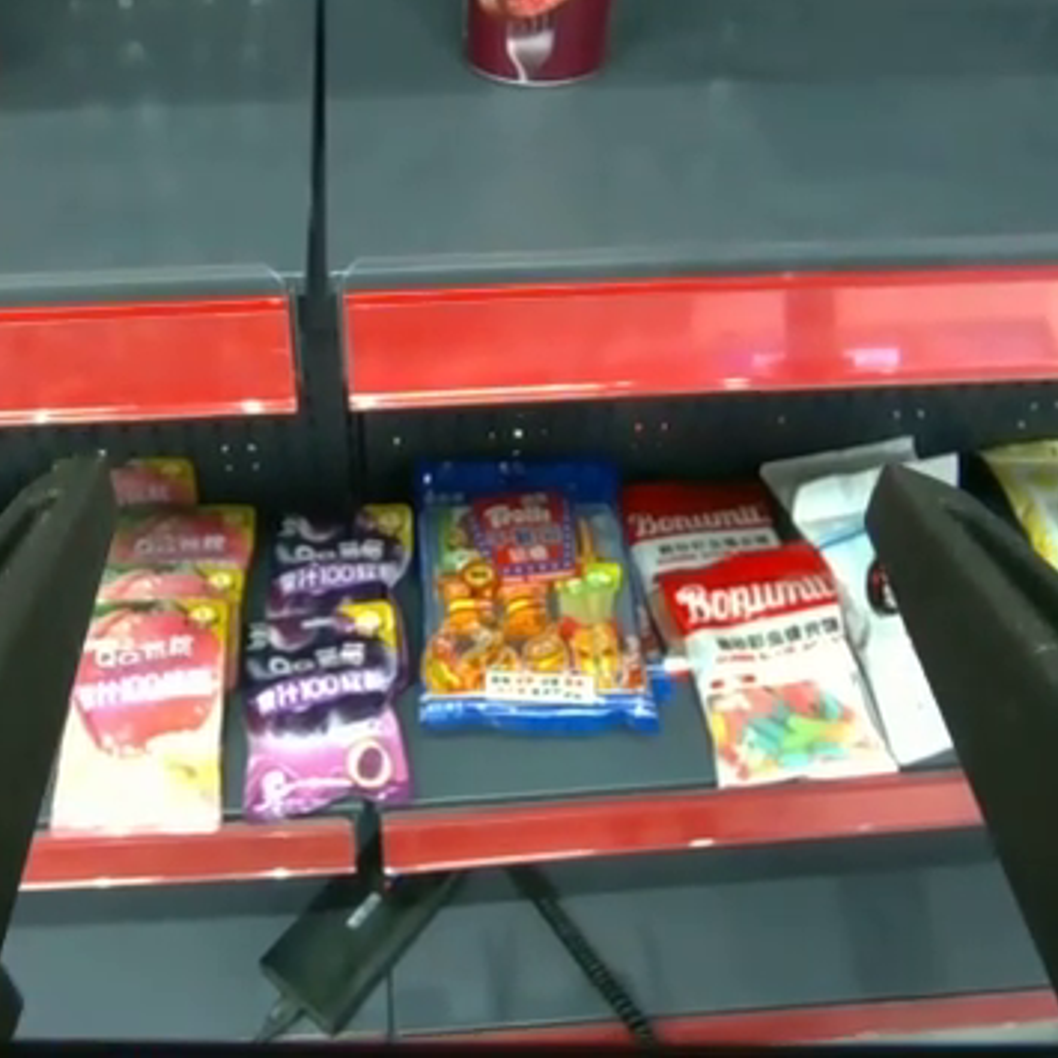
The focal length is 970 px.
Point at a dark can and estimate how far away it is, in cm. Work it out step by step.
Pixel: (523, 28)
Edges: (466, 35), (606, 35)
Size in pixels = 606 - 466 = 140 px
True size ≈ 5.9 cm
Distance = focal length * true size / size in pixels = 970 * 5.9 / 140 = 40.9 cm
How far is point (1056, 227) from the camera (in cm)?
32.3
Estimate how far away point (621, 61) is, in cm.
42.5
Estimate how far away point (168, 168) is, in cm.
36.4
